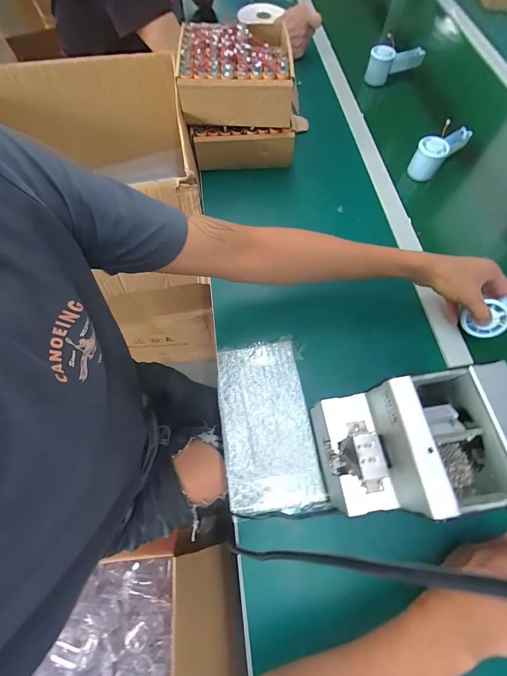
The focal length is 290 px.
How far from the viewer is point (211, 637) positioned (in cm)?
64.9

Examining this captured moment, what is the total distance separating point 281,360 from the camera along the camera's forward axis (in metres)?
0.445

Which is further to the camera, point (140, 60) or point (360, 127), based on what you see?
point (360, 127)

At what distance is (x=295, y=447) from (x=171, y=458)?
0.239 metres

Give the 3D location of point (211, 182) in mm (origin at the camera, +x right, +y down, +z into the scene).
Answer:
(-92, -342, 635)

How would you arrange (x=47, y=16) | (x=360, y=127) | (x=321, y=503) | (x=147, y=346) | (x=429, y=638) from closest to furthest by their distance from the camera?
(x=429, y=638), (x=321, y=503), (x=360, y=127), (x=147, y=346), (x=47, y=16)

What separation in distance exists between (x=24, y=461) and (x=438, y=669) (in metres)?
0.386

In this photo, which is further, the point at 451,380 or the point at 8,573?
the point at 451,380

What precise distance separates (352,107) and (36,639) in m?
1.081

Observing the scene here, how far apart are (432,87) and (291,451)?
1.046 m

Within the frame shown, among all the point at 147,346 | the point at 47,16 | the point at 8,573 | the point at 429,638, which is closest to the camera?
the point at 8,573

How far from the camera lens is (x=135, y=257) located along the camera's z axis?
287 millimetres

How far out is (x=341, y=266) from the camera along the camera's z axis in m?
0.396

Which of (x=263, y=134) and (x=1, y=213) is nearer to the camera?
(x=1, y=213)

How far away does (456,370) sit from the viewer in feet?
0.952

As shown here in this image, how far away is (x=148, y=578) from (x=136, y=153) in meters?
1.066

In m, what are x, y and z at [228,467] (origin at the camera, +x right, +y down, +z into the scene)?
(-0.033, 0.171, 0.380)

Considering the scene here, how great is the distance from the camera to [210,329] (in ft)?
3.017

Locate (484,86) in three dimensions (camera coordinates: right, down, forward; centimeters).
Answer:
(68.2, -74.4, 85.4)

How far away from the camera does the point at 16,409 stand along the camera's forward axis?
0.208 meters

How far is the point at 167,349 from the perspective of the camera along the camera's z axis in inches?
42.61

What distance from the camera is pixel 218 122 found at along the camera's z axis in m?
0.524

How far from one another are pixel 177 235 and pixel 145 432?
0.367 m
